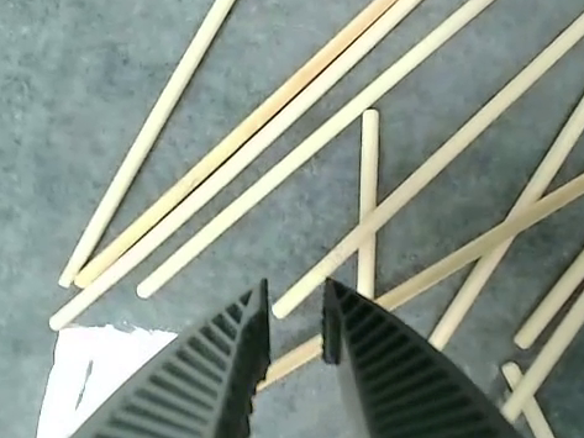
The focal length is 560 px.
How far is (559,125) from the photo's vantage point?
0.19 meters

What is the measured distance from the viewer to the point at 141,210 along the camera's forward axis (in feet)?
0.64

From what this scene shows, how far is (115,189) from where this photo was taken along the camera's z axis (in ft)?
0.62

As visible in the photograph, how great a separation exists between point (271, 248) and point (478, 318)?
0.248ft

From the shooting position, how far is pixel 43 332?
19.6cm

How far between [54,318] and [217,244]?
61 mm

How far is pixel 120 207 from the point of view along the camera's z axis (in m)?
0.19

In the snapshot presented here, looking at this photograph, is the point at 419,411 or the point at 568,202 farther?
the point at 568,202

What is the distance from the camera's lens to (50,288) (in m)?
0.20

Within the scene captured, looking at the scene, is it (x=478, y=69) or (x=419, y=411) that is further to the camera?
(x=478, y=69)

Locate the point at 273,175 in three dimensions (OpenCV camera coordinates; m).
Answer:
(-0.006, -0.015, 0.189)

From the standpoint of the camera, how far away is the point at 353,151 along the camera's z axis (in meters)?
0.19

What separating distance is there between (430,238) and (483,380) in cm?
5.2

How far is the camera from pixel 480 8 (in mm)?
185

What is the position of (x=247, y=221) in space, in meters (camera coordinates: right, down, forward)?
(-0.015, 0.001, 0.193)

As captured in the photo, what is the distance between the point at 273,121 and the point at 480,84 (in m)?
0.07
